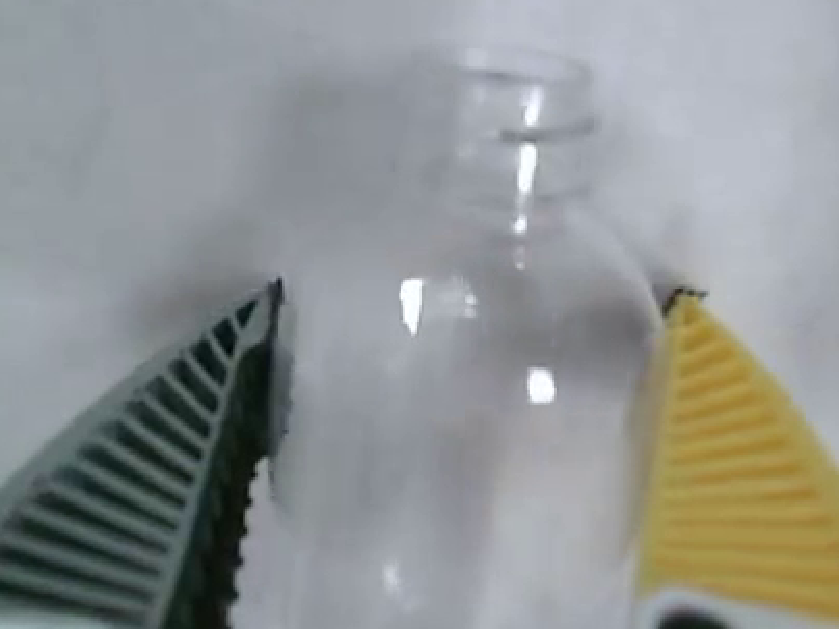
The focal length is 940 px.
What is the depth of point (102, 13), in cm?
11.2
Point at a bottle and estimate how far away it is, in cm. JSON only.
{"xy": [478, 326], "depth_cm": 13.1}
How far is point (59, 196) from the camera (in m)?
0.120
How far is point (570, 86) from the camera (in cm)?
11.4
